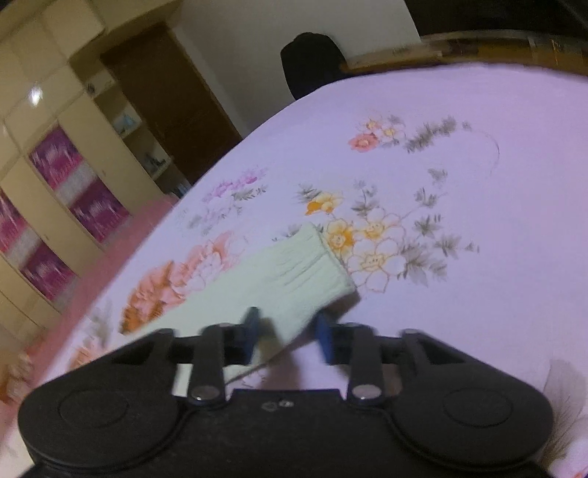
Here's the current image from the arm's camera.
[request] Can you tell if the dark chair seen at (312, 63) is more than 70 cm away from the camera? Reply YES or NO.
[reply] YES
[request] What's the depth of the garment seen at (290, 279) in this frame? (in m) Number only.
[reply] 0.149
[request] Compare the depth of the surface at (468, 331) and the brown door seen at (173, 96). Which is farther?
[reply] brown door seen at (173, 96)
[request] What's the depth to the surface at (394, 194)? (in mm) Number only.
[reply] 163
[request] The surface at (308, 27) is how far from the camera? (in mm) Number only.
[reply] 1498
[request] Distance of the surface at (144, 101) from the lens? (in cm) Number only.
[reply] 225.4
